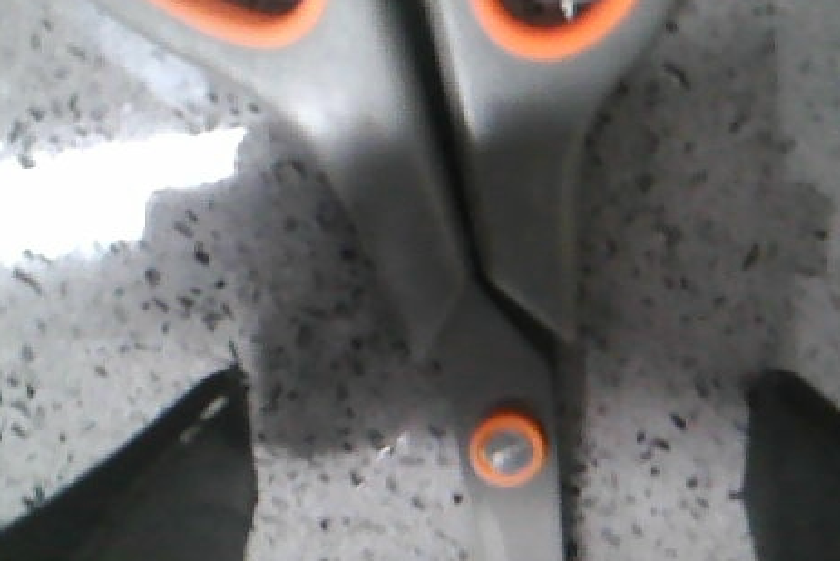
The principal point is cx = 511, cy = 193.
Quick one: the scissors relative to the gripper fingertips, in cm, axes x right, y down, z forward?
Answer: (-0.8, -3.9, -0.2)
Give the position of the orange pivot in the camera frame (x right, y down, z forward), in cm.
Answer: (0.0, 3.5, 12.3)
